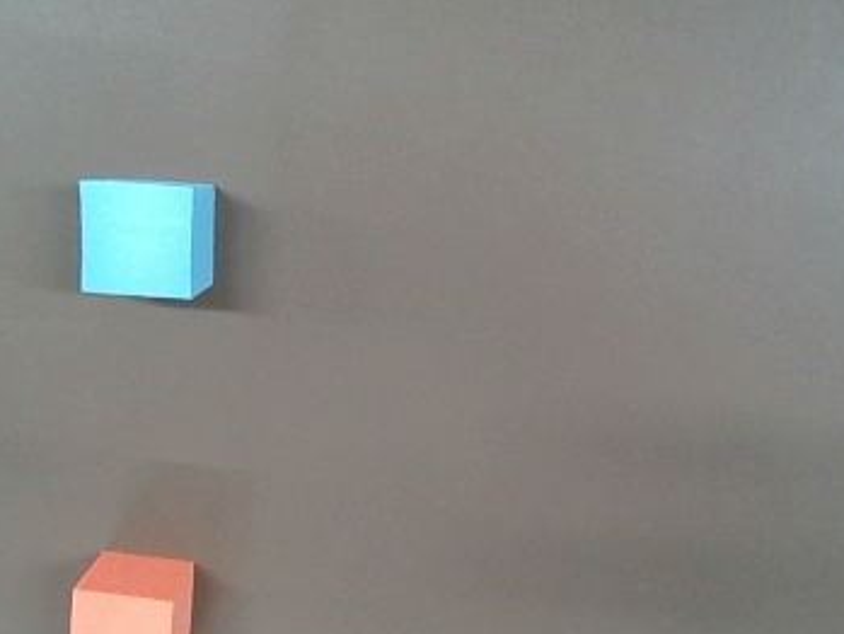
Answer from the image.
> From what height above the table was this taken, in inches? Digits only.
22.2
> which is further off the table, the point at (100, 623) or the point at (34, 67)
point at (100, 623)
